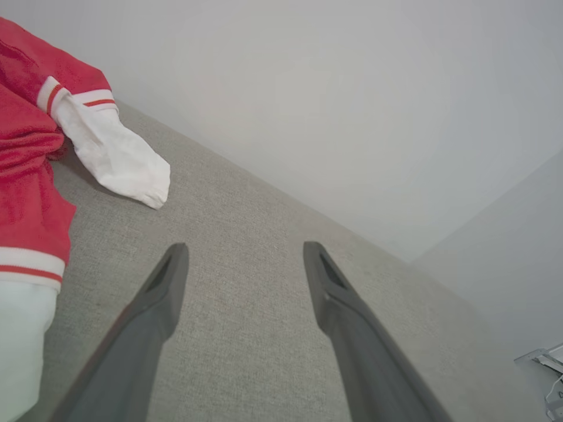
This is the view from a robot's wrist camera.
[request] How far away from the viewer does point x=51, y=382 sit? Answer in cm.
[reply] Around 14.0 cm.
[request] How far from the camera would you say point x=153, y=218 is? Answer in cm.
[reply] Around 24.9 cm.
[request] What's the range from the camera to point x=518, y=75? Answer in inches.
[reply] Around 22.7 in.
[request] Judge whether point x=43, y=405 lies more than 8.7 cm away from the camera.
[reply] Yes.
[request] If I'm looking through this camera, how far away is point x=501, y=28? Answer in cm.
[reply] Around 51.8 cm.
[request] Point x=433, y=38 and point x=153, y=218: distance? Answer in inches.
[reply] Around 22.3 in.
